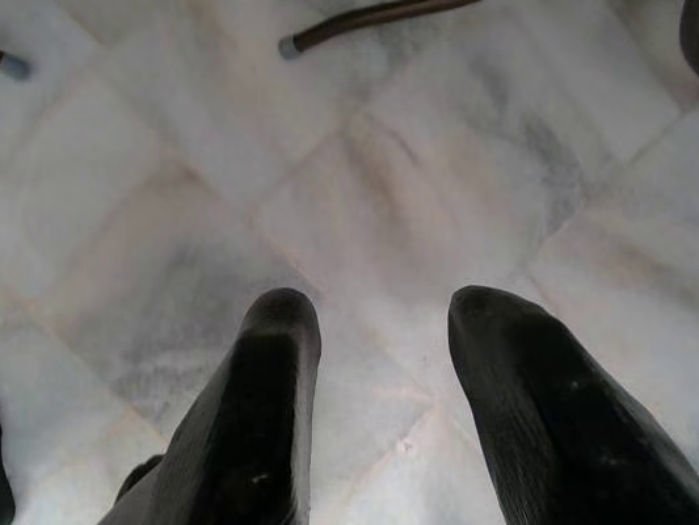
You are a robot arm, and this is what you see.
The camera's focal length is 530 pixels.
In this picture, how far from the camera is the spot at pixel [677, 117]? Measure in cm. The camera is 72.5 centimetres from the spot at pixel [677, 117].
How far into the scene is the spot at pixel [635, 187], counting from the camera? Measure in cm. About 70.3 centimetres.
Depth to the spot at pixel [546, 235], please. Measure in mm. Approximately 682 millimetres.
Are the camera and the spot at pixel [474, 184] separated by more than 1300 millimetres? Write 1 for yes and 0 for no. 0
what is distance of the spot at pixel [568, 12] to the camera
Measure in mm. It's about 738 millimetres away.
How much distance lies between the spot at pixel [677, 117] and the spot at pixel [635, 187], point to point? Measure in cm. roughly 11.9 centimetres
